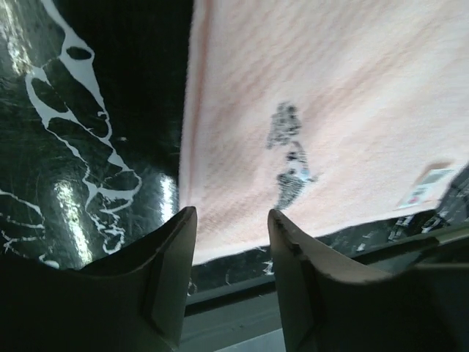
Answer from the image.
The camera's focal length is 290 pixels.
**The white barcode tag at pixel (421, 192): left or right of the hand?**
Right

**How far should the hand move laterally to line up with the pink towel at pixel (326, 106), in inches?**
Right: 2.0 inches

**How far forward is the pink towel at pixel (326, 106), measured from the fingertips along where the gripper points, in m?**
0.046 metres

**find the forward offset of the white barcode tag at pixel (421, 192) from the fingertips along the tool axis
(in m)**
0.082 metres

